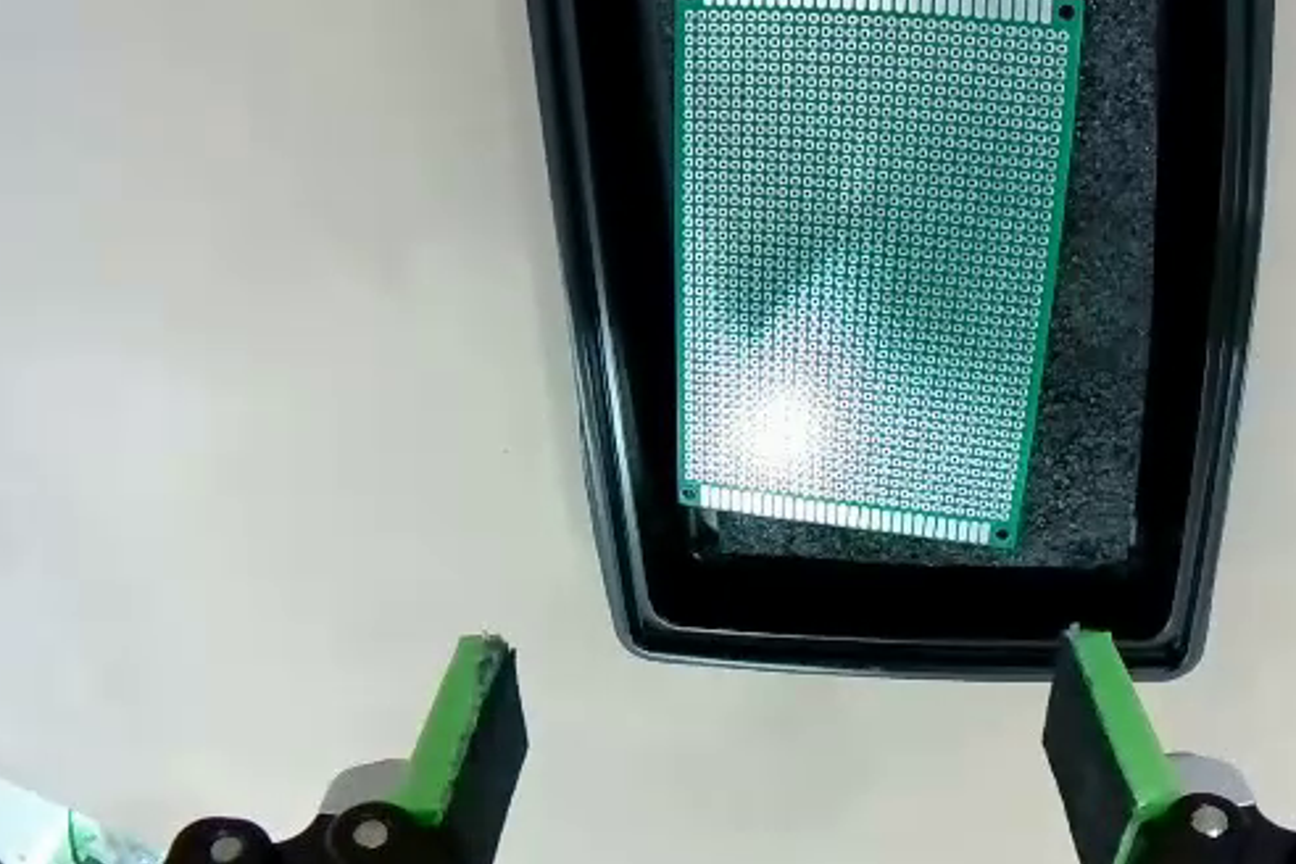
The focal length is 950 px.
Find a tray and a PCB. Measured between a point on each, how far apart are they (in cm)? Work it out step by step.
Tray: at (588, 214), depth ~ 18.9 cm
PCB: at (873, 251), depth ~ 19.5 cm
Gap across the image ~ 5.9 cm
Depth gap = 19.5 - 18.9 = 0.6 cm
Distance = sqrt(gap across the image**2 + depth gap**2) = sqrt(5.9**2 + 0.6**2) = 5.9 cm
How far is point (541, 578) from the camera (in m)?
0.261
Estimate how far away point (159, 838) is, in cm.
39.0
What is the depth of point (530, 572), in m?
0.261
